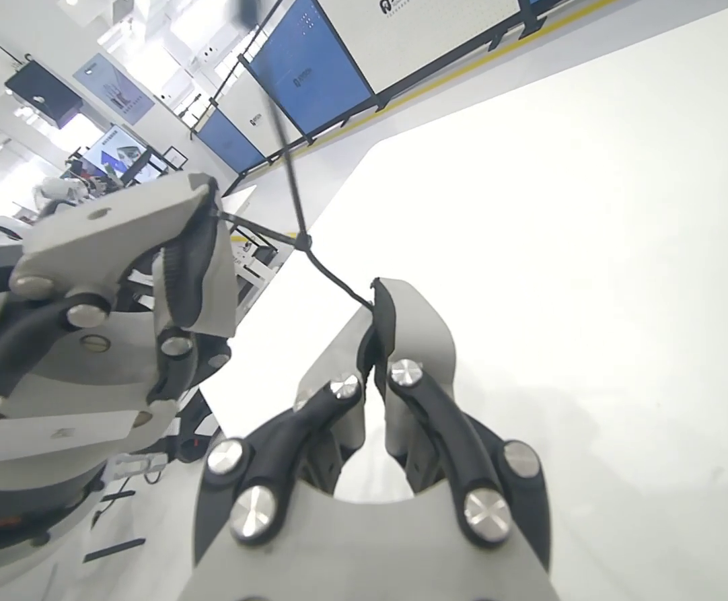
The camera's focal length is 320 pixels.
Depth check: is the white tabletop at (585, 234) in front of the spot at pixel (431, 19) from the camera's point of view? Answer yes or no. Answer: Yes.
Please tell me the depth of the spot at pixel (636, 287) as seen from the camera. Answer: 0.185 metres.
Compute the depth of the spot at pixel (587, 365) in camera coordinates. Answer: 0.178 metres.
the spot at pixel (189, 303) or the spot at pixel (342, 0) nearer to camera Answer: The spot at pixel (189, 303).
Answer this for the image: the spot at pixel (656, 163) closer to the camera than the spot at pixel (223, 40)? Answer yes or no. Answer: Yes.
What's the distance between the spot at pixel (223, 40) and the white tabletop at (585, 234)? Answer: 5.827 metres.
